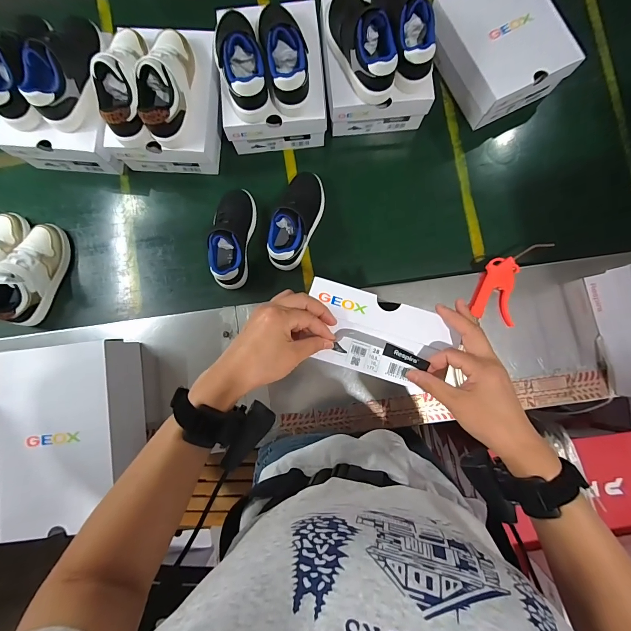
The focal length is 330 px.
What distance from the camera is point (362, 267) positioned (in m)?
0.657

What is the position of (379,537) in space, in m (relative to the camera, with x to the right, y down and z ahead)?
(0.036, 0.124, 0.183)

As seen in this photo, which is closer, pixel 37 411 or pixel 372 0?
pixel 37 411

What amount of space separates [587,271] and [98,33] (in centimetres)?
102.5

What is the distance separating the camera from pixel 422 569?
0.169 meters

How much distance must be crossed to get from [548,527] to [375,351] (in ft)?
0.737

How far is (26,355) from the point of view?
1.655 ft

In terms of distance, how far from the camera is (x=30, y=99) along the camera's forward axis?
52.1 cm

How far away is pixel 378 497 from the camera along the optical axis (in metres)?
0.251

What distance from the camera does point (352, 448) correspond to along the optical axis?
1.309ft

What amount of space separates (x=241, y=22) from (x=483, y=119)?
484 millimetres

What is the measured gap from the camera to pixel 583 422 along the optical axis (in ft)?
2.755

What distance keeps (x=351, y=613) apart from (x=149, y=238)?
0.693m

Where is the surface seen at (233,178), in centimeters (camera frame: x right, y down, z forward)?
(-17.7, -29.3, 70.0)

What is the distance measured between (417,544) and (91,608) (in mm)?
247

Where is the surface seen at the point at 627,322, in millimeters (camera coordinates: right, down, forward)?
(533, 11, 558)

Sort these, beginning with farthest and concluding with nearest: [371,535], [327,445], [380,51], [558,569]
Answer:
[380,51], [327,445], [558,569], [371,535]

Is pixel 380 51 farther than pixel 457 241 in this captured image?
No

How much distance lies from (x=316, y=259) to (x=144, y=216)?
36.7 centimetres

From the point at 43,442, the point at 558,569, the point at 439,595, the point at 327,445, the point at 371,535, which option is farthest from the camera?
the point at 43,442

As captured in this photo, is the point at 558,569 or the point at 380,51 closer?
the point at 558,569

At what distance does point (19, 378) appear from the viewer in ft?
1.668

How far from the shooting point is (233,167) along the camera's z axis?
69.7 centimetres
